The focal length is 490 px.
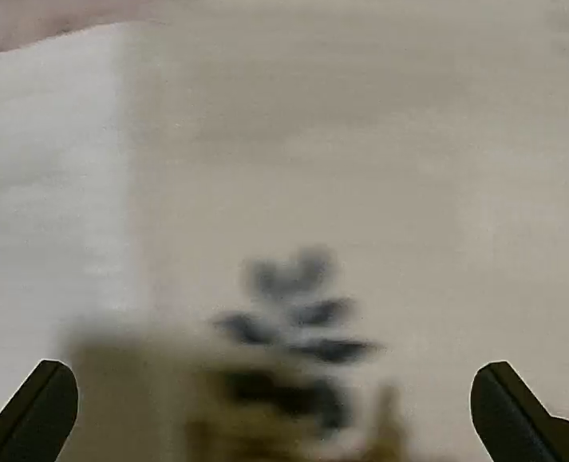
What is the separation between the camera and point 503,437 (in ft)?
0.30

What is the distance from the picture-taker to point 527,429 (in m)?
0.08

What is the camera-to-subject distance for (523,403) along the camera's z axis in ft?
0.29

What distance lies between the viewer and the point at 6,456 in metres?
0.07
